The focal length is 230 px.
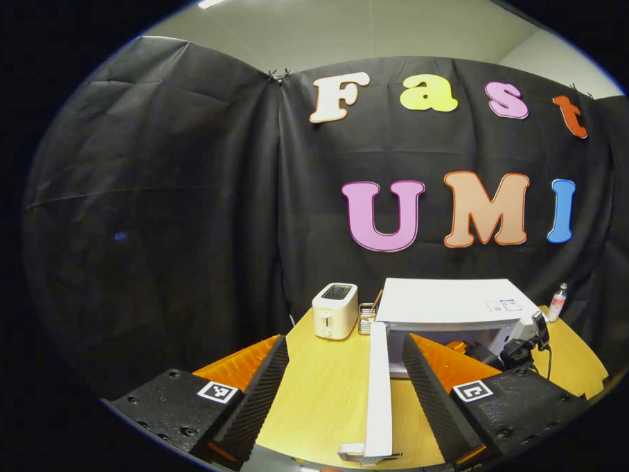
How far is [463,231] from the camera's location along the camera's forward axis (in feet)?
2.139

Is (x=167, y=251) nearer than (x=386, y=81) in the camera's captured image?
Yes

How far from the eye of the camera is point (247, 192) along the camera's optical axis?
0.809 m

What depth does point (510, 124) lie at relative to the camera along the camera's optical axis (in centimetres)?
47.6

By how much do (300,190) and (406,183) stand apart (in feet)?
1.404

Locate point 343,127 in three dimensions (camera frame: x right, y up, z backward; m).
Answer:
(0.103, 0.502, -0.803)

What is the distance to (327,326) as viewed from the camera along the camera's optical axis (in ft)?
2.162

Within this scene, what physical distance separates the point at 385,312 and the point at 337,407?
0.298 m

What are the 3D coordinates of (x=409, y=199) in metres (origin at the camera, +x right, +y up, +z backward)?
(0.339, 0.150, -0.734)

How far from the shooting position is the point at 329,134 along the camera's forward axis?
831 millimetres

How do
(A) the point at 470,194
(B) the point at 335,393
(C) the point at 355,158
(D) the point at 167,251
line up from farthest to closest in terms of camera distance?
(C) the point at 355,158
(A) the point at 470,194
(D) the point at 167,251
(B) the point at 335,393

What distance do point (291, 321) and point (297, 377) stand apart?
1.776ft

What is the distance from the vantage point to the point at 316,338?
2.264 feet

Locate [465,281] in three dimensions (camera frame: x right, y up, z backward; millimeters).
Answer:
(438, -151, -525)

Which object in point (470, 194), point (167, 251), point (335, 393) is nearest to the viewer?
point (335, 393)

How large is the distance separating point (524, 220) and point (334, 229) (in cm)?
75.1

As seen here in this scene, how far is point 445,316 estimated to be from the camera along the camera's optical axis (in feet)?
1.211

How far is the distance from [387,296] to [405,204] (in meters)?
0.411

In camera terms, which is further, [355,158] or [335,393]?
[355,158]

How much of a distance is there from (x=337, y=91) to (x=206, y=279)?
98.6 centimetres

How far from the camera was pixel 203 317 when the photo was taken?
601 millimetres

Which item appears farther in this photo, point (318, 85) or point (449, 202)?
point (318, 85)

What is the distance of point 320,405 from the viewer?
0.379 metres
